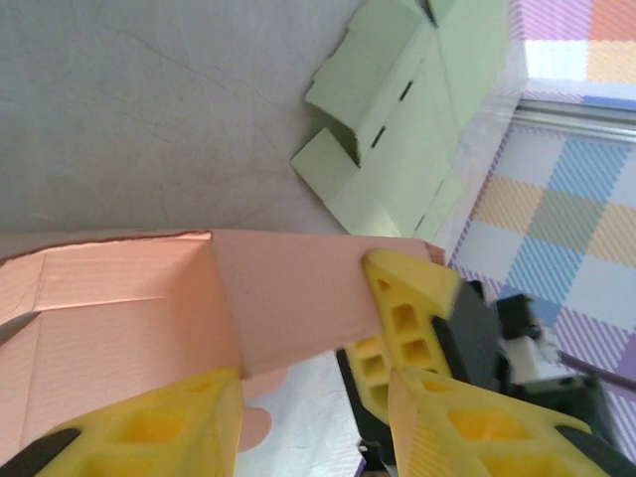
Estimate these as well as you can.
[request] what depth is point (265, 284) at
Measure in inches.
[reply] Looks like 4.4 inches.
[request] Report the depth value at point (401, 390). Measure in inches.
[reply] It's about 3.2 inches away.
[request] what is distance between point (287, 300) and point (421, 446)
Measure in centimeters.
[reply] Somewhere around 5.7 centimeters.
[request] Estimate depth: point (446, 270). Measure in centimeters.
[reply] Close to 15.8 centimeters.
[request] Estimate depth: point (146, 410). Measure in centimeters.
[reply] About 7.0 centimeters from the camera.
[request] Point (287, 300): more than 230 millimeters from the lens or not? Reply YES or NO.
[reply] NO
